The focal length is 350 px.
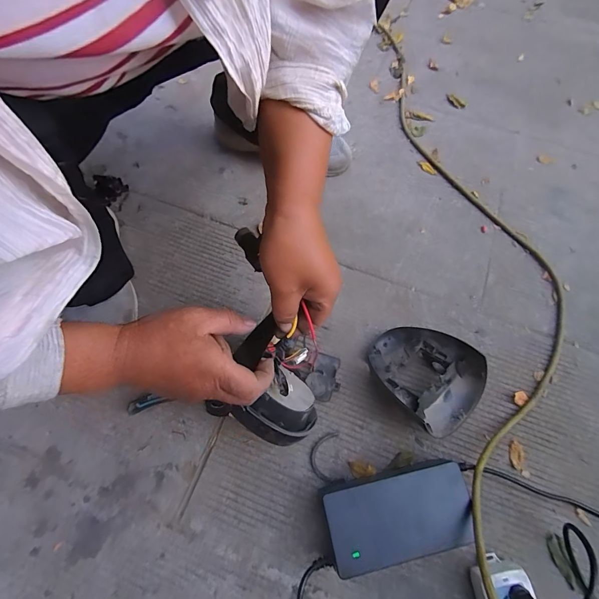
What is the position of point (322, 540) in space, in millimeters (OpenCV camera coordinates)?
(26, 275, 397)

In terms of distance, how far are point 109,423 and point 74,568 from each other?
151 millimetres

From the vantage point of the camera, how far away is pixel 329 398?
1.496ft

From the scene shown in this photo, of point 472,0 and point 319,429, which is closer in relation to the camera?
point 319,429

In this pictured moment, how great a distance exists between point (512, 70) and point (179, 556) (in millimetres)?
1055

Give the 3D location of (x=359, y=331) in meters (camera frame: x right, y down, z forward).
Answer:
(0.086, 0.046, 0.497)

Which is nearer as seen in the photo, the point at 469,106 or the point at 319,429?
the point at 319,429

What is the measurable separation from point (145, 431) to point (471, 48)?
0.99 metres

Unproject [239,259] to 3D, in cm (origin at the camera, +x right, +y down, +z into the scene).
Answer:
(-9.2, -6.2, 53.0)

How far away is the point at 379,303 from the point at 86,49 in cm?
43.3

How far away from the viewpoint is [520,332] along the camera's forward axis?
19.98 inches

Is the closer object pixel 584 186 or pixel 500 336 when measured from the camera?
pixel 500 336

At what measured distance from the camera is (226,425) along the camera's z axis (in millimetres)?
441

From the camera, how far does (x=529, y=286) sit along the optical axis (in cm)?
53.6

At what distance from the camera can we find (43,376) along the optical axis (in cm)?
25.0

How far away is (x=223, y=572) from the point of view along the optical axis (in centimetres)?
38.4

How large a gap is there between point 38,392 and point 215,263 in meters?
0.31

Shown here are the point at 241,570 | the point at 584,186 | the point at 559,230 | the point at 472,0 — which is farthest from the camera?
the point at 472,0

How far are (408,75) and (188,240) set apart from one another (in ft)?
1.87

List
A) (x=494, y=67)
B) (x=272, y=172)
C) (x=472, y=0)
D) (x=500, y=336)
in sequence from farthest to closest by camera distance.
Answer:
(x=472, y=0) > (x=494, y=67) > (x=500, y=336) > (x=272, y=172)

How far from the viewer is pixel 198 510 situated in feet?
1.33

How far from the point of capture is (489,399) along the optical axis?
1.522ft

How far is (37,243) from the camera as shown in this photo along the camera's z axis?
0.524 feet
